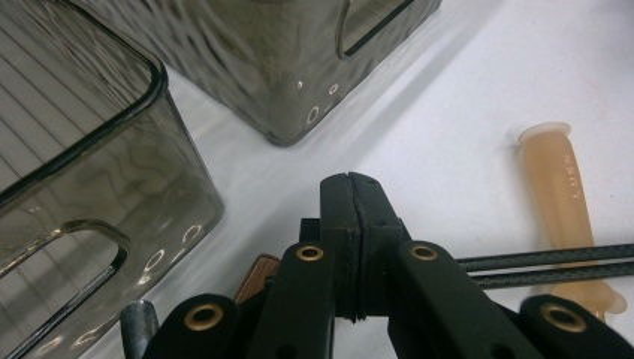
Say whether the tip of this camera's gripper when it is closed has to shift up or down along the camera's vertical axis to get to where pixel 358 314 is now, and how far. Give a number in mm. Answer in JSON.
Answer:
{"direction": "down", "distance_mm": 26}

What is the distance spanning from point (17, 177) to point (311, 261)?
0.152 meters

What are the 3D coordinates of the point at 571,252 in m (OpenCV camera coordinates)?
(0.097, 0.028, 0.122)

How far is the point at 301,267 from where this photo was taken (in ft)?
0.217

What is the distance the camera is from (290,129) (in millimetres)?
145

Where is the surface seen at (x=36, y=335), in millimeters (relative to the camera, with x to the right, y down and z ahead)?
(-76, 43, 88)

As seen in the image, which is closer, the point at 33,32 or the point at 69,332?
the point at 69,332

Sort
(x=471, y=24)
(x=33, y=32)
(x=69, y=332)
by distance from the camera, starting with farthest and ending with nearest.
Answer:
(x=471, y=24), (x=33, y=32), (x=69, y=332)

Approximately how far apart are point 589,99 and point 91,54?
23.7 cm

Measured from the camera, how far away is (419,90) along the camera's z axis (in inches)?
6.91

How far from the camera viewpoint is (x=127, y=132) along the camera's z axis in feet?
0.229

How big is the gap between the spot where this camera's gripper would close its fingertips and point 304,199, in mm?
35

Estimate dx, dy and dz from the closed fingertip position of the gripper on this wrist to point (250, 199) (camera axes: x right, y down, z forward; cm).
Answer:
(-3.9, 0.1, 3.0)

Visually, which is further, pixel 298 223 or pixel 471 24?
pixel 471 24

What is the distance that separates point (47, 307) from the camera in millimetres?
118

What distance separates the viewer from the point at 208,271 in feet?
0.422

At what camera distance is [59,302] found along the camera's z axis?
0.389ft

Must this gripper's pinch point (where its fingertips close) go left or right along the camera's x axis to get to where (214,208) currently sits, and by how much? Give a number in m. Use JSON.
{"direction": "left", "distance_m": 0.050}

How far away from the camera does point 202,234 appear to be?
0.431ft

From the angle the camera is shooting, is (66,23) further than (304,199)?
No

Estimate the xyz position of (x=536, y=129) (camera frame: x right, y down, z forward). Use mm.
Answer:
(111, -25, 164)

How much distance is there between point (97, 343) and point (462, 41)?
233 mm

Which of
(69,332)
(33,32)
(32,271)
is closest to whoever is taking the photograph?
(69,332)

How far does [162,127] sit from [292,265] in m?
0.045

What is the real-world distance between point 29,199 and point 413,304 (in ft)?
0.249

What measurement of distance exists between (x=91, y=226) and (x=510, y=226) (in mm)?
154

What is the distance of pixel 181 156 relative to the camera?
9.1cm
